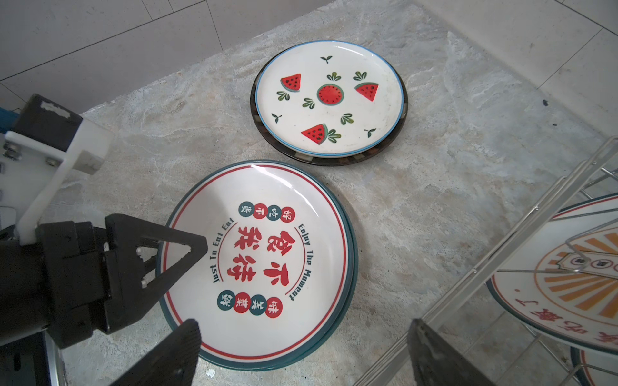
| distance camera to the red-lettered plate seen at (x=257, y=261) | 0.229 m |
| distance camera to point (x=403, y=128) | 0.335 m |
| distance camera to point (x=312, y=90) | 0.338 m |
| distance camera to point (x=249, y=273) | 0.223 m |
